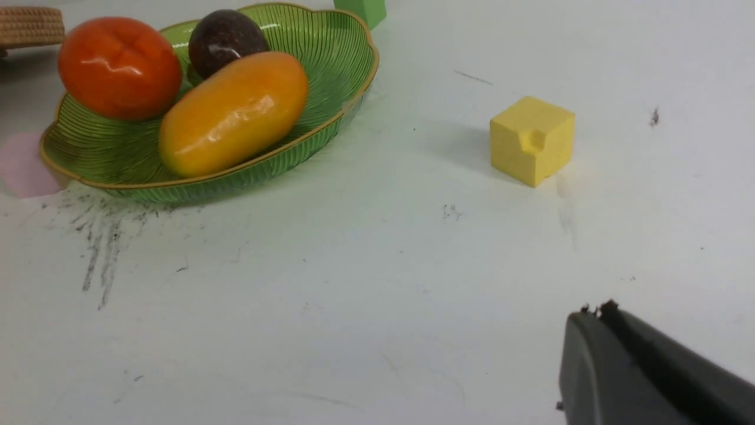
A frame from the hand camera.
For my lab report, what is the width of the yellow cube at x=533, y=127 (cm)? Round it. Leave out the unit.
5

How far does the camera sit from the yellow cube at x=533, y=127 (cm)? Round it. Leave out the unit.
30

